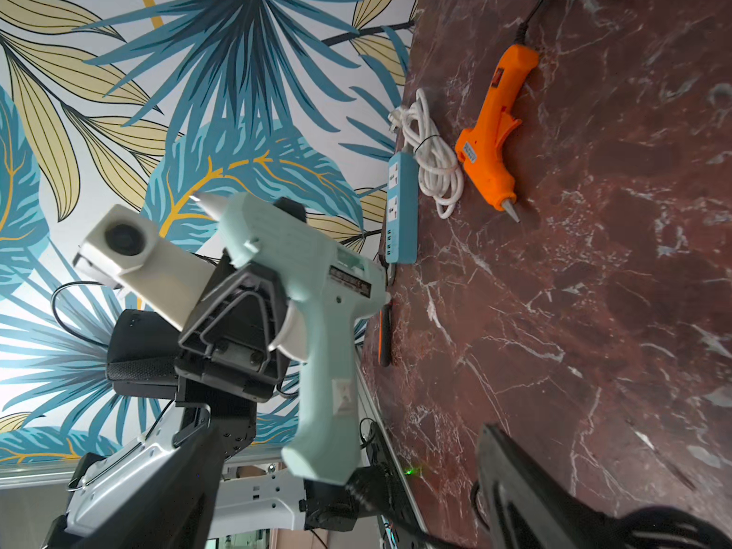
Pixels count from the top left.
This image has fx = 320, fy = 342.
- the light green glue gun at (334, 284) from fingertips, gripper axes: left by 0.8 cm; up by 0.3 cm; forward by 8.4 cm
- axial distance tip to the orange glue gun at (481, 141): 27.0 cm
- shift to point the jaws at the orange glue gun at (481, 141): right by 13.1 cm; up by 4.8 cm
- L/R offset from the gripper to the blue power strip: right by 8.1 cm
